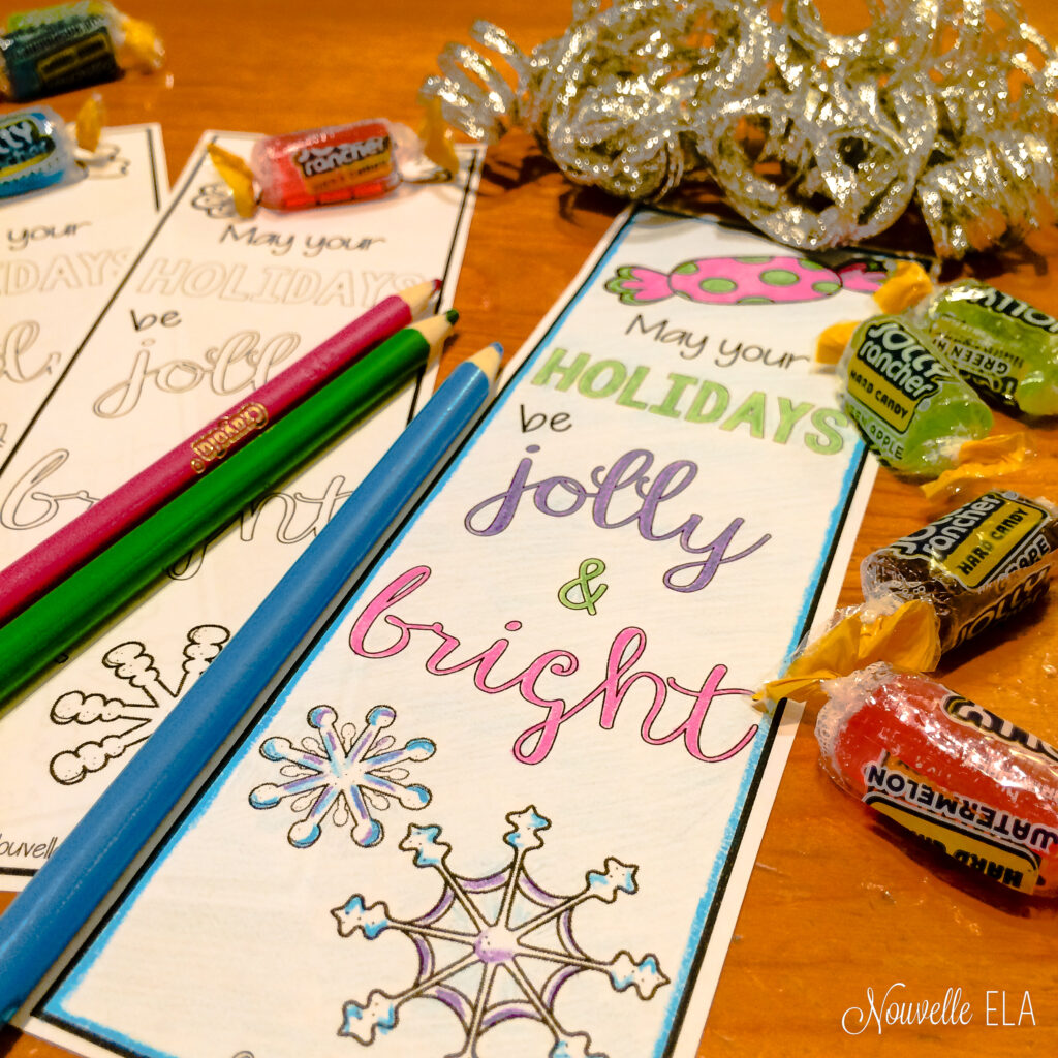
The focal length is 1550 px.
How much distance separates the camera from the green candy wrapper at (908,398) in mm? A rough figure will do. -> Roughly 259 millimetres
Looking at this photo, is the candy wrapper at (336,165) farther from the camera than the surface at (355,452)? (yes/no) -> Yes
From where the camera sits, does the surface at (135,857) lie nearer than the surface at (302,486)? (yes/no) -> Yes
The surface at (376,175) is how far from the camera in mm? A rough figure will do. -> Roughly 330 millimetres
